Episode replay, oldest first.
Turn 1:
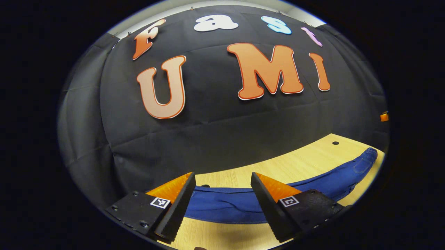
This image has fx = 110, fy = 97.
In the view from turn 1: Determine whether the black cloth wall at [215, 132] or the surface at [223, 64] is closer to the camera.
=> the surface at [223, 64]
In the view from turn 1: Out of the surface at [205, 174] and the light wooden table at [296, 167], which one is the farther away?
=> the surface at [205, 174]
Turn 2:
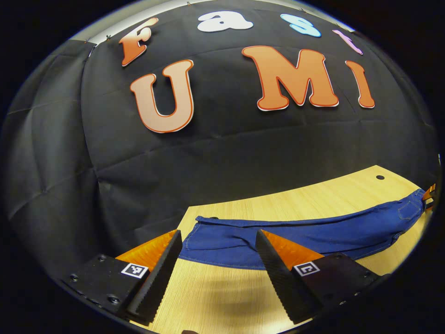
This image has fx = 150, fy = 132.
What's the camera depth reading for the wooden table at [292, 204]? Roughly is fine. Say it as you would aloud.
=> fifty-three centimetres
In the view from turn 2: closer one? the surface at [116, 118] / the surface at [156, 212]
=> the surface at [116, 118]
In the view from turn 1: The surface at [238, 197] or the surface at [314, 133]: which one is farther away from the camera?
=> the surface at [314, 133]
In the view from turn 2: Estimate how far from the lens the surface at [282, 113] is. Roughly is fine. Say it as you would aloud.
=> forty-eight centimetres
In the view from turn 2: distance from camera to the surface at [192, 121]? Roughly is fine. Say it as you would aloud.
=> fifty-three centimetres
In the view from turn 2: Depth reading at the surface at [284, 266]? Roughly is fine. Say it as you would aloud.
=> seven centimetres
